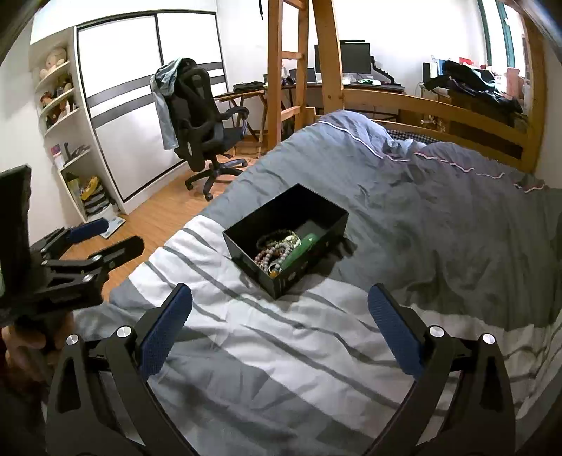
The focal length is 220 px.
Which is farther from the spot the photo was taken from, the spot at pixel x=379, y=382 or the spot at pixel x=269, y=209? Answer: the spot at pixel x=269, y=209
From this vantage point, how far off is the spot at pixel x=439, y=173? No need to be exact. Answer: roughly 19 inches
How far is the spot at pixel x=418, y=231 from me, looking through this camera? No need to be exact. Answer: roughly 14 inches
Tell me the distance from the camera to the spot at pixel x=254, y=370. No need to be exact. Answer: roughly 8 inches
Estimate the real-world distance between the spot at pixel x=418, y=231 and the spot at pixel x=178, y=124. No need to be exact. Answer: roughly 59 inches
